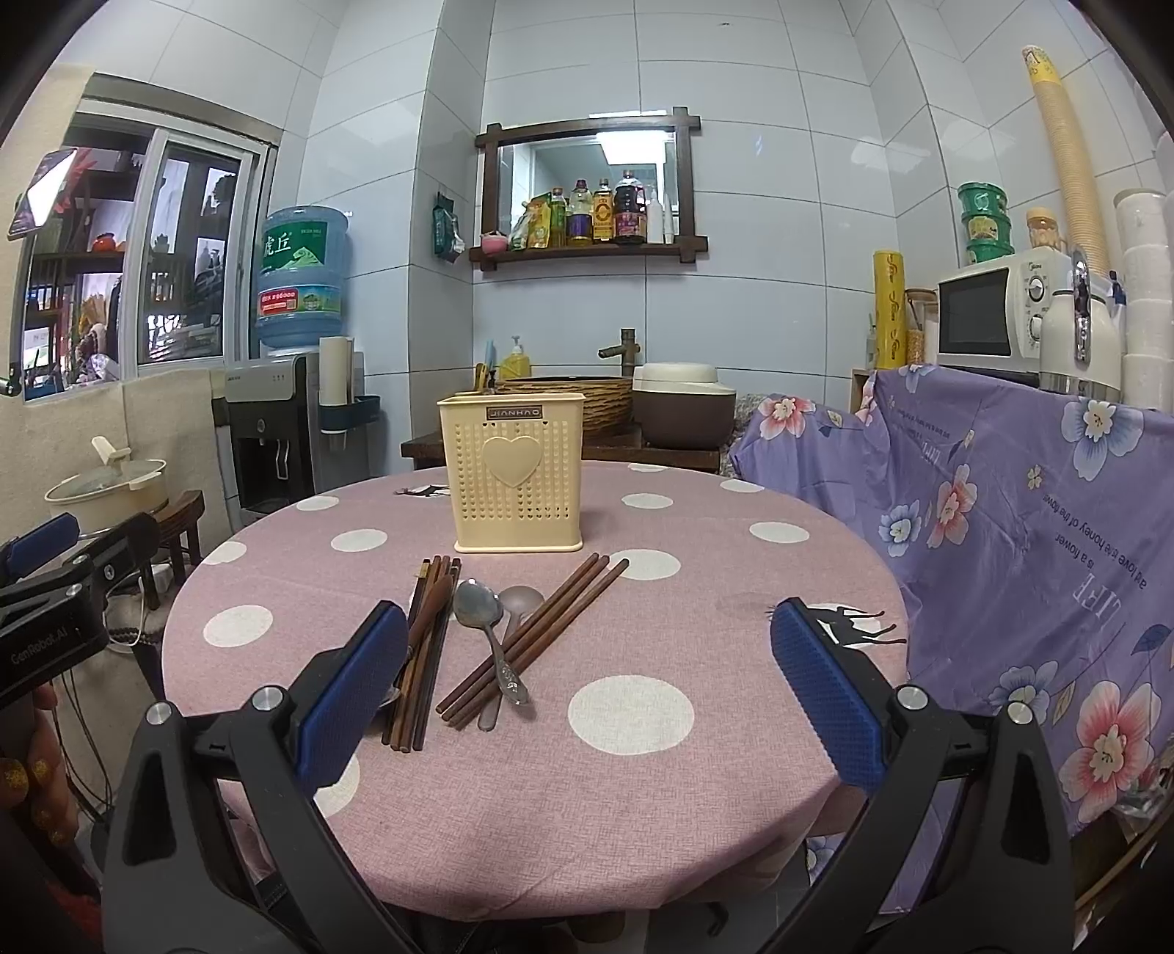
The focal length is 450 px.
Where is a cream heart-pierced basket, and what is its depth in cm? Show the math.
Location: (511, 448)
Edges: (447, 472), (580, 472)
Size in the image = 580 - 447 = 133 px
Real size ≈ 13.1 cm
Distance = focal length * real size / size in the image = 450 * 13.1 / 133 = 44.3 cm
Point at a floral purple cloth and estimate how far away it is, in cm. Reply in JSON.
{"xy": [947, 498], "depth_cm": 65.5}
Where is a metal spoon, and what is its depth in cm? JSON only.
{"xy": [475, 604], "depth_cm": 32.6}
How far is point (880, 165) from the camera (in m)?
1.048
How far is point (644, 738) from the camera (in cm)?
20.9
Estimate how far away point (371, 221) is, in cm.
103.7
